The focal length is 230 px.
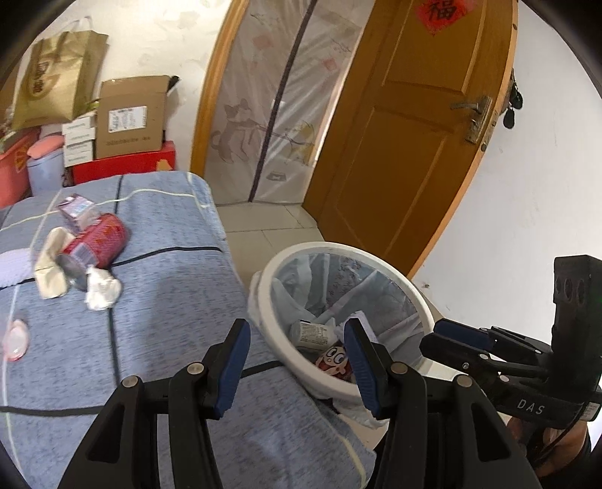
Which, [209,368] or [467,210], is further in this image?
[467,210]

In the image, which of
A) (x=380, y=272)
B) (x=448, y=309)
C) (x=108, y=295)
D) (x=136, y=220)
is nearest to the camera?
(x=108, y=295)

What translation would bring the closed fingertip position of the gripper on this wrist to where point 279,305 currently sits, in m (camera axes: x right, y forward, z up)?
(-0.027, 0.194, -0.026)

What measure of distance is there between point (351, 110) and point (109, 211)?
1304 mm

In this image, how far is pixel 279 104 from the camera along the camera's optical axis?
107.8cm

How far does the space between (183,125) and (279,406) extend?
97.1 centimetres

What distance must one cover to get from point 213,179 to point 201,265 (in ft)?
3.84

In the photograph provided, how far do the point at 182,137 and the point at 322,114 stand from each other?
89.7cm

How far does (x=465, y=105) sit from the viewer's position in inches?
17.31

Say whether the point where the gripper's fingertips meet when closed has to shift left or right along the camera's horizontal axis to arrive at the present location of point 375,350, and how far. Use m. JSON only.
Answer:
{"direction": "right", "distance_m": 0.033}

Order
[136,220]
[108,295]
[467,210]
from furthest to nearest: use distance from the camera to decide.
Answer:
[467,210], [136,220], [108,295]

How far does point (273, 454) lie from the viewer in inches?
4.87

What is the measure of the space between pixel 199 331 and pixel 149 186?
31.5 centimetres

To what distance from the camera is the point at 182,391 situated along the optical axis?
6.2 cm

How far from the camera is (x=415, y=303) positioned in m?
0.32

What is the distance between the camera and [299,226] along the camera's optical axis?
4.756 ft

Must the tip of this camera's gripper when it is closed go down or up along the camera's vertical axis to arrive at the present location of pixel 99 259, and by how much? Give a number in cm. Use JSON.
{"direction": "up", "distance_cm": 3.8}

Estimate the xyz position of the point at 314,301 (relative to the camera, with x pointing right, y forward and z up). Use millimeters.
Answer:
(29, 414, -70)

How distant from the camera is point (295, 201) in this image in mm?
1635

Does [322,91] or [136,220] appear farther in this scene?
[322,91]

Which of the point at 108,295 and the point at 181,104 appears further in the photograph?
the point at 181,104

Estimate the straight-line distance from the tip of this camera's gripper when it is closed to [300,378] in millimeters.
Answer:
93

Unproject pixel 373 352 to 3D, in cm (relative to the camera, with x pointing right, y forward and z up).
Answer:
(3.1, 8.7, -3.7)

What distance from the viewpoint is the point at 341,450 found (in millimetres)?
143

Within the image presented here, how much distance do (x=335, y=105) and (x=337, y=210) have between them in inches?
28.07

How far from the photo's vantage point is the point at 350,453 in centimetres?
14.5

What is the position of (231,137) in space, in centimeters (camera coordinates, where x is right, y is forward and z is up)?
(-36.8, 110.0, 69.2)
